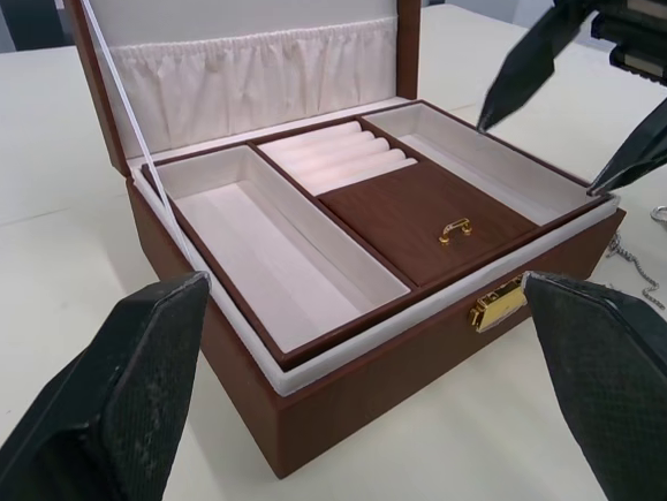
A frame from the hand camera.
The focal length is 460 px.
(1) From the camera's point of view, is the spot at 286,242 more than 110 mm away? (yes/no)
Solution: yes
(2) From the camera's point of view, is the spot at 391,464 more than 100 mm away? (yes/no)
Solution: yes
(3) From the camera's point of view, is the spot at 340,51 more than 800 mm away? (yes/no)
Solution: no
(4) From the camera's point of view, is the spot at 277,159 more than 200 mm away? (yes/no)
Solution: yes
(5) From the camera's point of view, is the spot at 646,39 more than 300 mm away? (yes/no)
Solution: no
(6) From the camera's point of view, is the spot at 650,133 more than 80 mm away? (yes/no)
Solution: yes
